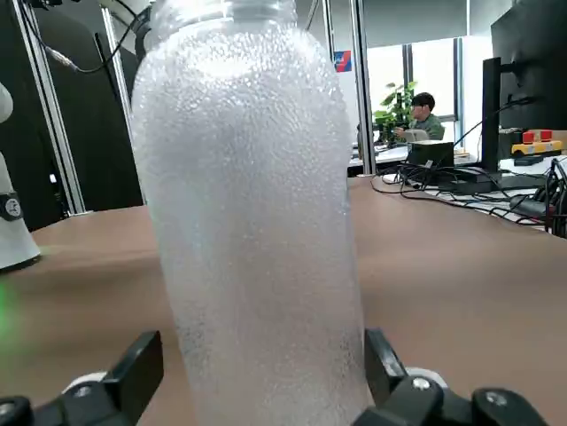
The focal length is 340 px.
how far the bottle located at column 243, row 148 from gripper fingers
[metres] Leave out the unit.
0.087

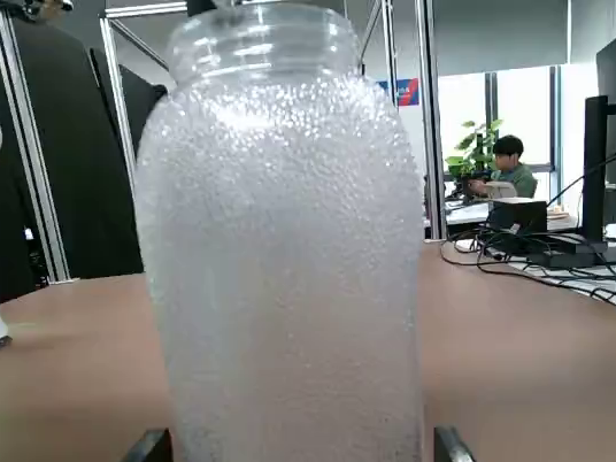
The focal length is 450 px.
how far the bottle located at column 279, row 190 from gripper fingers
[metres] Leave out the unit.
0.091

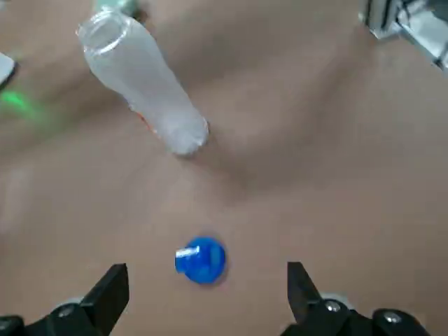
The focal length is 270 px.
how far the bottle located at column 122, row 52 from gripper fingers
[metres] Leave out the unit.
0.231

